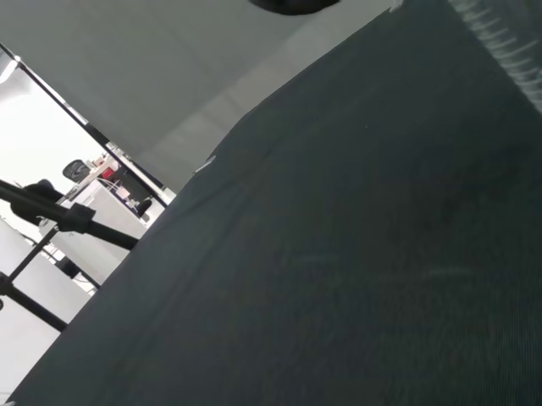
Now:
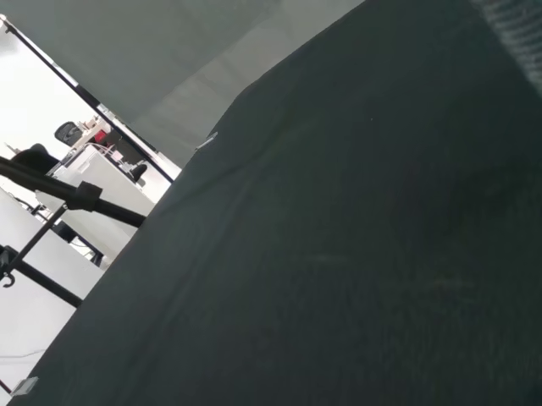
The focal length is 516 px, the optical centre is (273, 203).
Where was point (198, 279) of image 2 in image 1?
[184, 292]
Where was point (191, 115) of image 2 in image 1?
[196, 149]
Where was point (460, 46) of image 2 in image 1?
[458, 50]
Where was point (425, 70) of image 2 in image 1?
[422, 75]
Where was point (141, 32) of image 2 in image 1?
[148, 68]
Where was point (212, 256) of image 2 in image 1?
[200, 269]
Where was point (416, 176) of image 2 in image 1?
[411, 171]
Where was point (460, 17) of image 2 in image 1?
[458, 24]
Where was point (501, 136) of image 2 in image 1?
[501, 124]
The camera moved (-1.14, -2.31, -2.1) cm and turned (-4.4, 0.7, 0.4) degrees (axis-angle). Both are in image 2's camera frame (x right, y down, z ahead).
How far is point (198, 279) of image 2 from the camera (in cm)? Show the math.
Same point in image 1: (184, 292)
Lens distortion: small
Without the rotation = (184, 292) rotated by (4.4, -0.7, -0.4) degrees = (179, 252)
Shift in y = 252 − 279 = -27 px
Pixels from centre = 252 − 203 = 49 px
Depth = (focal length × move down − pixels from centre × move ahead) / shift = (516 × (-2.31) − 49 × (-2.1)) / (-27) = (-1191.96 − (-102.9)) / (-27) = -1089.06 / (-27) = 40.3 cm
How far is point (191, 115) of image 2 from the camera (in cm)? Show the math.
Same point in image 1: (196, 149)
Lens distortion: small
Without the rotation = (196, 149) rotated by (4.4, -0.7, -0.4) degrees = (188, 109)
Shift in y = 109 − 115 = -6 px, too small to triangulate
Depth by eye ≈ 218.9 cm
